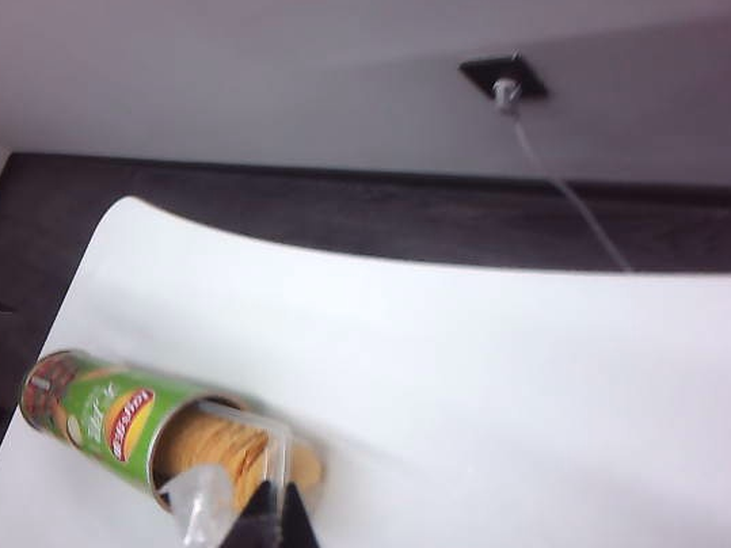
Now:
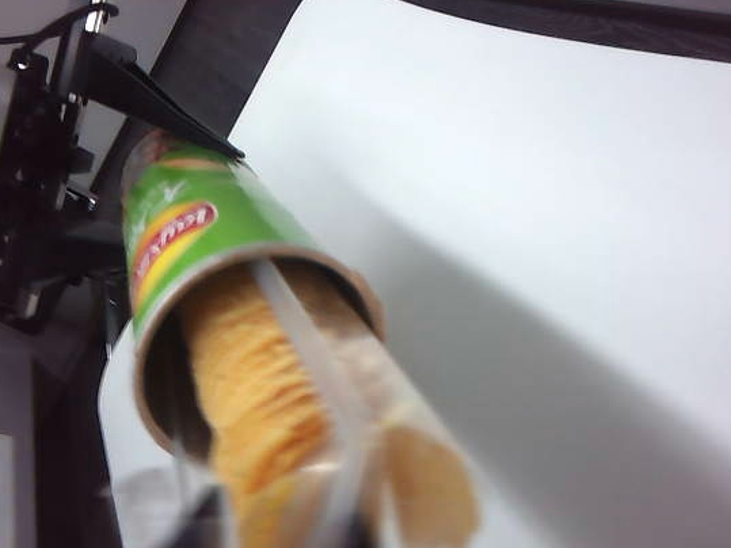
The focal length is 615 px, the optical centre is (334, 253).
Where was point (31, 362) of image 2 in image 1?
out of view
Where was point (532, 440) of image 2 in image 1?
out of view
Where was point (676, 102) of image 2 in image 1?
[366, 287]
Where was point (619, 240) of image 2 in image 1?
[349, 389]
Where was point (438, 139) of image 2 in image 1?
[225, 328]
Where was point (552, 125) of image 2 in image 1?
[299, 310]
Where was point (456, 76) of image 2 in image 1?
[231, 277]
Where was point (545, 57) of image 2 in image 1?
[288, 260]
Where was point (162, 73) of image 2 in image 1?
out of view
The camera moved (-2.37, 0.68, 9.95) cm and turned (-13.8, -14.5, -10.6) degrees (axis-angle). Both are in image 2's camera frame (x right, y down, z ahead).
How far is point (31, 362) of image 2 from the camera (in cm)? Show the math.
In image 1: out of view, so can't triangulate
Depth ≈ 265.9 cm
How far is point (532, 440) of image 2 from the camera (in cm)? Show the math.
In image 1: out of view, so can't triangulate
Depth ≈ 24.9 cm
